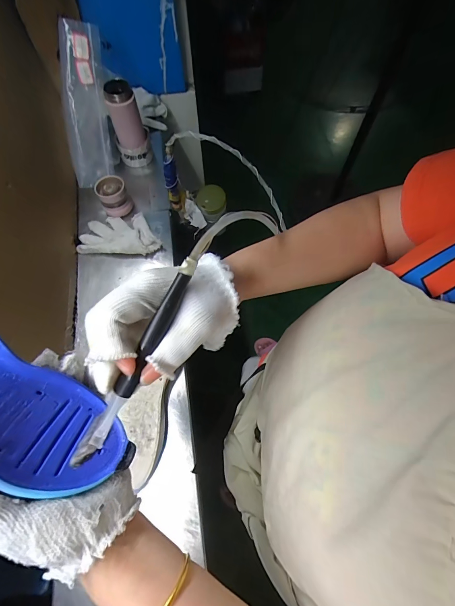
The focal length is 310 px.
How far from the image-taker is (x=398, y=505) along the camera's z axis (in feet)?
0.512

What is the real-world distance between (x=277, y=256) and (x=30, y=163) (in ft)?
2.014

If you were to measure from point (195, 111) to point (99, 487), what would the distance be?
1.040 meters

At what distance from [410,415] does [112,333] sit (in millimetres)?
190

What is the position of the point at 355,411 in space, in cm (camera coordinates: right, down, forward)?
(8.5, 7.2, 20.4)

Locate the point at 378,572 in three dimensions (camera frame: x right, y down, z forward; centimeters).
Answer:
(7.6, 13.6, 15.4)

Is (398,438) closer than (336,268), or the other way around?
(398,438)

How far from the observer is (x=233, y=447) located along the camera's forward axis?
1.389 ft

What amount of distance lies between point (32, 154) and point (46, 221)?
0.136 meters

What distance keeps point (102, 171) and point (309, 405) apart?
2.491ft

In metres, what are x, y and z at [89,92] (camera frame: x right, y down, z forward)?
(-0.282, -0.431, 0.626)

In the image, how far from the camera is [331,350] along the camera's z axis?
0.235 m

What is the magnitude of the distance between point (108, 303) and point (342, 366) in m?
0.180

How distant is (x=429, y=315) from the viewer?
7.13 inches

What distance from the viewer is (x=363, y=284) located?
0.767ft

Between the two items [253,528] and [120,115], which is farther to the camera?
[120,115]

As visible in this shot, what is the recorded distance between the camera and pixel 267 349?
1317 mm

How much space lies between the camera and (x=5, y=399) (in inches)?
8.46

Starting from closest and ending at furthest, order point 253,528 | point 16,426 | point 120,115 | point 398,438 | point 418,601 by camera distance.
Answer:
1. point 418,601
2. point 398,438
3. point 16,426
4. point 253,528
5. point 120,115

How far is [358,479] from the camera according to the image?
187 mm

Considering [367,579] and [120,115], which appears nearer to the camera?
[367,579]

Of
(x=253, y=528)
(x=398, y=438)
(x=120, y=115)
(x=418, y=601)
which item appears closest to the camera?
(x=418, y=601)

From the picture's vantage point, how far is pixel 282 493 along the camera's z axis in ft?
0.787
